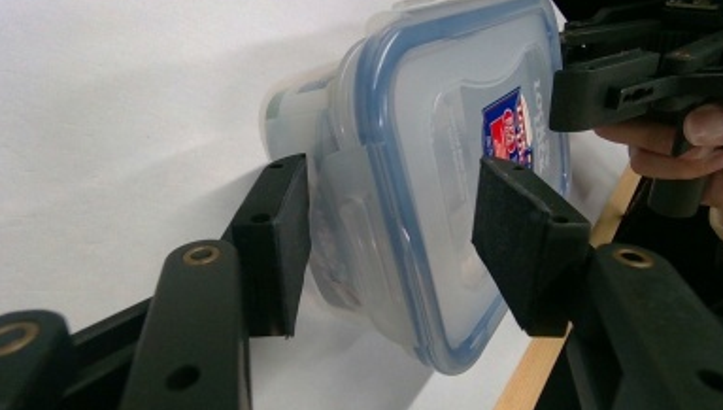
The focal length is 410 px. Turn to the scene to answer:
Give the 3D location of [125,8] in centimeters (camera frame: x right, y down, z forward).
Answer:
(-8.5, -7.0, 14.6)

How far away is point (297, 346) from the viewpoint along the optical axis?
0.432 ft

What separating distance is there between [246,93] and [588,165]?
275 mm

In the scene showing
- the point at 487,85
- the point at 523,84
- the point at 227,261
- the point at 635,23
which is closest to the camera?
the point at 227,261

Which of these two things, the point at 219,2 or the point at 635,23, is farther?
the point at 635,23

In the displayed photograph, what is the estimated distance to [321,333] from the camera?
0.138 metres

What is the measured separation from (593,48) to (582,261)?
0.551ft

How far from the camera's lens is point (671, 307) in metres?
0.058

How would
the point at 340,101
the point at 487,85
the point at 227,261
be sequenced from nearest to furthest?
the point at 227,261, the point at 340,101, the point at 487,85

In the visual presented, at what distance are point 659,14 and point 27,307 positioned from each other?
0.286 meters

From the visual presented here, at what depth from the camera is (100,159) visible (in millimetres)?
122

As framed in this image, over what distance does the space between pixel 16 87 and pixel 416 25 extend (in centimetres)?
11.4

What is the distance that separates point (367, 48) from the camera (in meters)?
0.091

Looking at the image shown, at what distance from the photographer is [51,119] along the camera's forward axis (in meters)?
0.119

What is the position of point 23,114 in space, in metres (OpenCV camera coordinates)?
(-0.095, -0.026, 0.115)

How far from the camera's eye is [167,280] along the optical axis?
2.62 inches

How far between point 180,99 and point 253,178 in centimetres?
3.8

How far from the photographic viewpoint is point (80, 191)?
115 millimetres

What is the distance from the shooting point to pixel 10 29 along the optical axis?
12.2cm

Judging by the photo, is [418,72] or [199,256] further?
[418,72]

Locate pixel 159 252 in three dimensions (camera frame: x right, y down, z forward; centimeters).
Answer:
(-5.9, 1.4, 12.1)

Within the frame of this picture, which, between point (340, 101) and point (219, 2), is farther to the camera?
point (219, 2)
